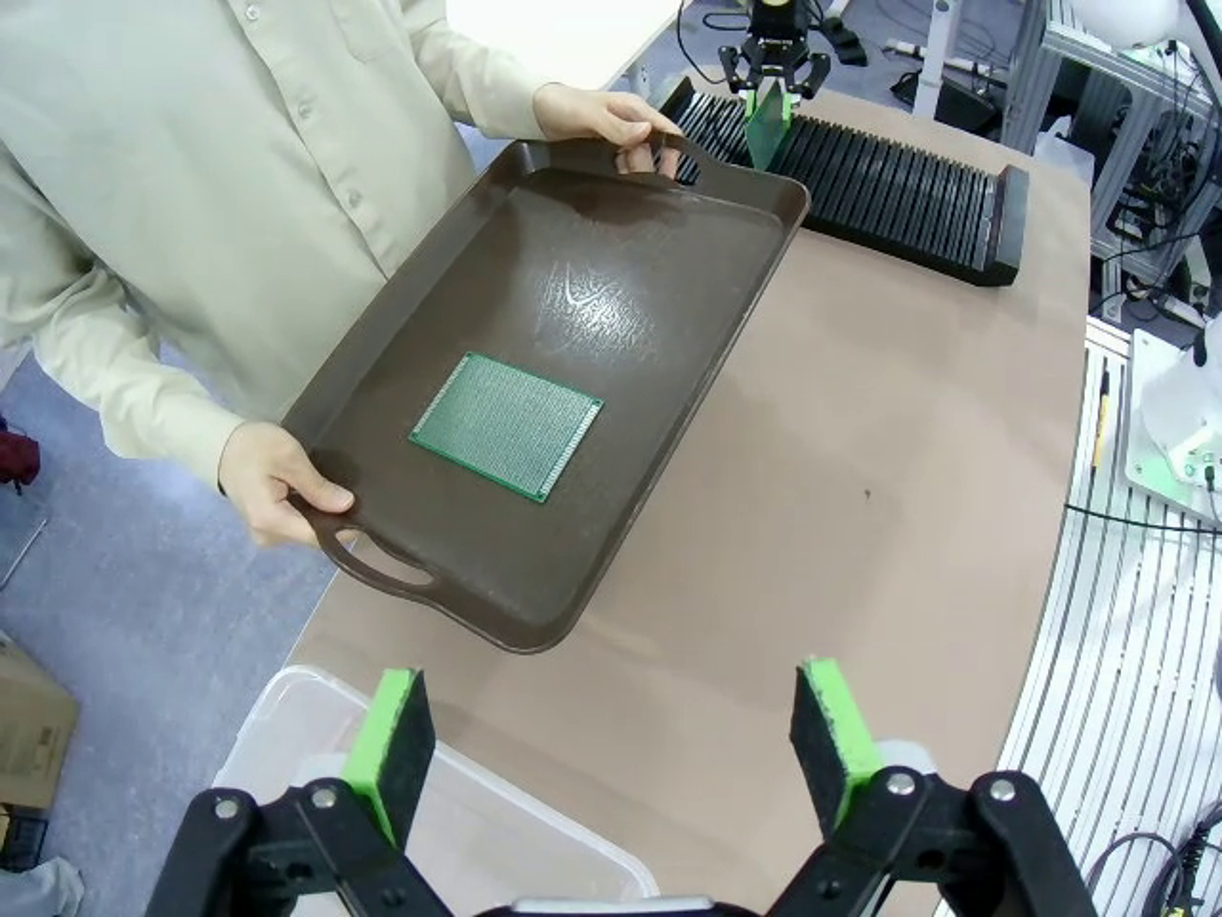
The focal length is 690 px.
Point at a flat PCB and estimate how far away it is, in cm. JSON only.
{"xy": [506, 423], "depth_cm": 48.8}
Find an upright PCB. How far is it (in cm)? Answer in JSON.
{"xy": [768, 125], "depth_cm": 71.1}
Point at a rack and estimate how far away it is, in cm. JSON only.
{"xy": [898, 193], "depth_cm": 69.5}
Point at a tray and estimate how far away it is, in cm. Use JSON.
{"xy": [631, 323], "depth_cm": 50.3}
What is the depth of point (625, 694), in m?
0.528
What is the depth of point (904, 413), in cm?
60.2
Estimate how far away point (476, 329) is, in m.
0.537
